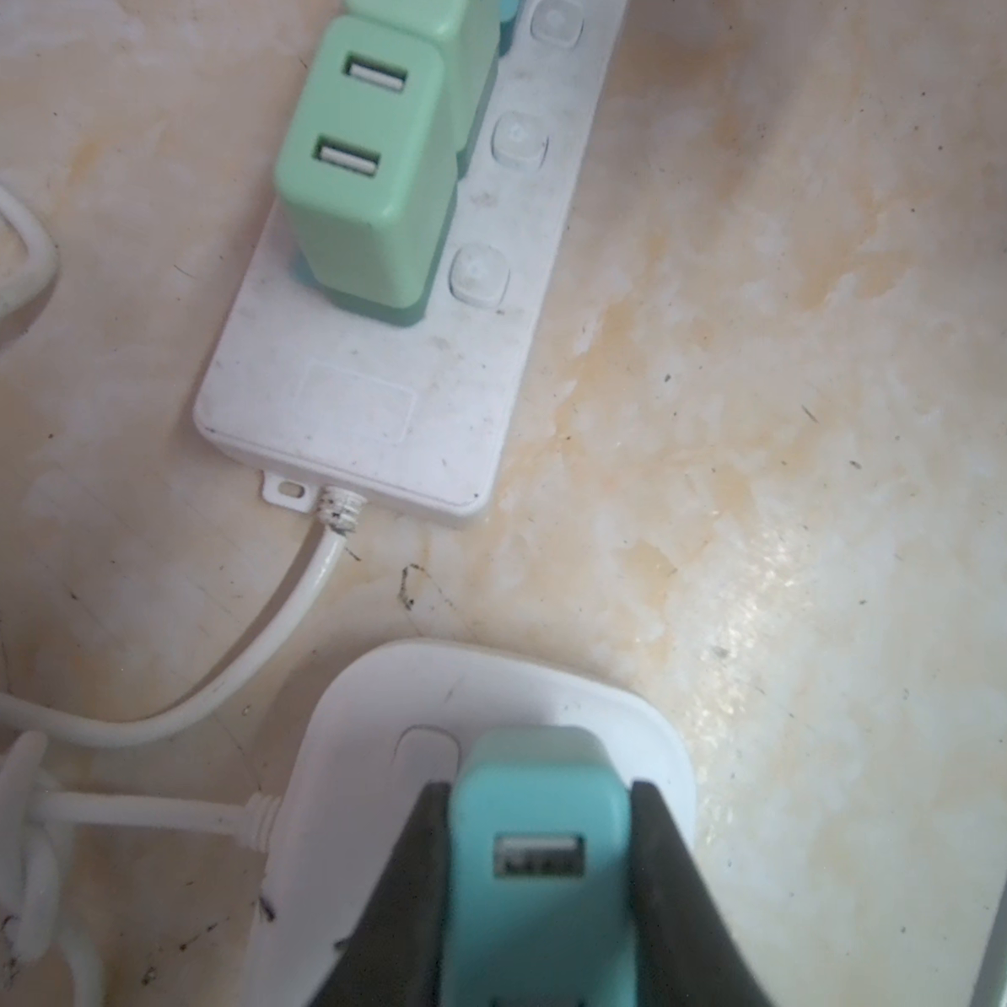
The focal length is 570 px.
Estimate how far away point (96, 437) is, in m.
0.169
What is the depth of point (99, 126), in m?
0.185
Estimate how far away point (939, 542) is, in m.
0.190
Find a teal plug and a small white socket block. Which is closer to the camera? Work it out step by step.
Teal plug: pixel (537, 872), depth ≈ 7.6 cm
Small white socket block: pixel (507, 697), depth ≈ 13.9 cm
Comparison: 7.6 < 13.9
Closer: teal plug
